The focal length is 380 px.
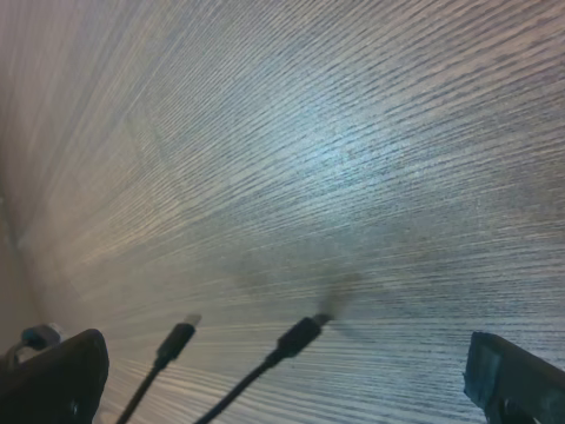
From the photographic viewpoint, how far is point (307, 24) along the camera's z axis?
170mm

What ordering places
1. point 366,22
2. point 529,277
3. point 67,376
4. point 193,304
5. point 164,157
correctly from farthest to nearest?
point 193,304, point 164,157, point 366,22, point 529,277, point 67,376

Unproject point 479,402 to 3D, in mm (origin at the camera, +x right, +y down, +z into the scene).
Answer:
(48, 46, 91)

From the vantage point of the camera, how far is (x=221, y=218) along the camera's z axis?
0.821 ft

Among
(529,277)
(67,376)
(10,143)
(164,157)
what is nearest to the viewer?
(67,376)

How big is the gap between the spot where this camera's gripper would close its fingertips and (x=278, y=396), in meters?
0.181

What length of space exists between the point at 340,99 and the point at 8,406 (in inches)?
5.89

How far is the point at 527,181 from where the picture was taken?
124 millimetres

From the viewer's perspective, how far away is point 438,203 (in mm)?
147

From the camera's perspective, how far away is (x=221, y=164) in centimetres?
23.7

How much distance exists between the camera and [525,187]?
0.410ft

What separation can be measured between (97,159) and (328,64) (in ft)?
0.942

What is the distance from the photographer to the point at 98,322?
496 millimetres

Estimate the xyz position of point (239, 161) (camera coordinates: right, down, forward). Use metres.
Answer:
(-0.025, -0.029, 0.225)

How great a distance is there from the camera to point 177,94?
25.3cm

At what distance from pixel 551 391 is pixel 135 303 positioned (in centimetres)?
38.3

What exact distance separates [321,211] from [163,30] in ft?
0.536

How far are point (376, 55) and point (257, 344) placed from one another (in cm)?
19.1

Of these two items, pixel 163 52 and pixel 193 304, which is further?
pixel 193 304

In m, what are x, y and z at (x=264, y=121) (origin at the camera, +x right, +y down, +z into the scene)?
(-0.009, -0.048, 0.203)

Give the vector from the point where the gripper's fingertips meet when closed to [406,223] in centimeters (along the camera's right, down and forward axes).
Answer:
(5.0, -3.0, 6.4)

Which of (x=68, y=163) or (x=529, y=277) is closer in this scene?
(x=529, y=277)

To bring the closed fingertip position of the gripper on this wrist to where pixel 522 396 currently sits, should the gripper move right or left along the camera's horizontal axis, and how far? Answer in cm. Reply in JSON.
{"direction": "right", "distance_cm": 4.6}

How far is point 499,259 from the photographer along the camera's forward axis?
136 millimetres

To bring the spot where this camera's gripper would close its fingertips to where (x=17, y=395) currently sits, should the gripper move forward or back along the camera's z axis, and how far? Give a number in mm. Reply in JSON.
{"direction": "back", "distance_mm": 29}

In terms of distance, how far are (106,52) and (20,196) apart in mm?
452

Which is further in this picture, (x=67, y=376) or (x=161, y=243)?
(x=161, y=243)
